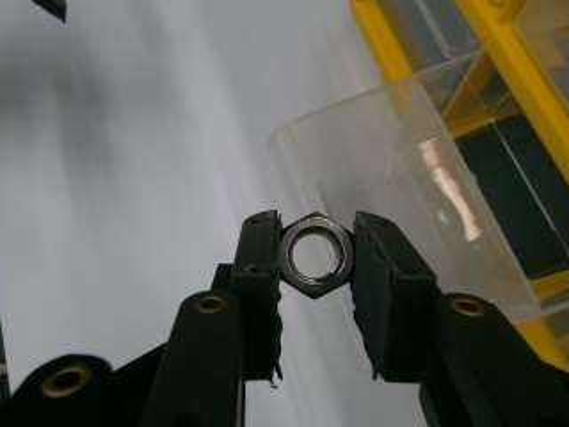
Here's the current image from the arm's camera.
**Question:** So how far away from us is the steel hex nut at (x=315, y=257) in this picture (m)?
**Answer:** I'd say 0.269 m.

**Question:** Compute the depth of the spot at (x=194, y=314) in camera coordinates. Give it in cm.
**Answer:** The camera is 6.6 cm from the spot at (x=194, y=314).

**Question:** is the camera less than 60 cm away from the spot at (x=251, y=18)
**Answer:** Yes

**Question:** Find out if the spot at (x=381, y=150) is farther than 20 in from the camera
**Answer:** No

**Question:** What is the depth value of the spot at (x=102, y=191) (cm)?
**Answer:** Depth: 29.9 cm.

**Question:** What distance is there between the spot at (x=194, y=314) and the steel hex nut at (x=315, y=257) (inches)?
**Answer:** They're about 8.1 in apart.

